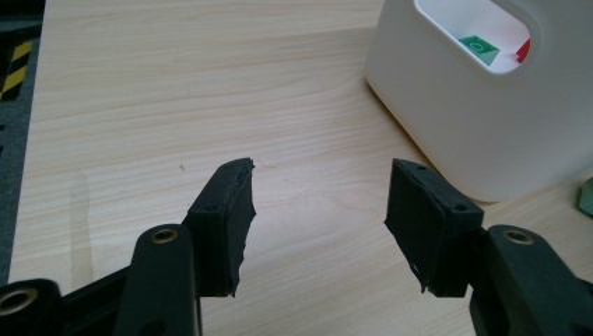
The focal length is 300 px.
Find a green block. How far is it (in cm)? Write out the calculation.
Position in the image: (483, 49)
Opposite edges: (467, 38), (494, 58)
Size in pixels = √((494 − 467)² + (58 − 38)²) = 34 px
Actual size ≈ 3.4 cm
Distance from the camera = focal length × actual size / size in pixels = 300 × 3.4 / 34 = 30.0 cm
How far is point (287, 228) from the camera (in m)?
0.19
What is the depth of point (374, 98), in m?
0.27
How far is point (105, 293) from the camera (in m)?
0.07
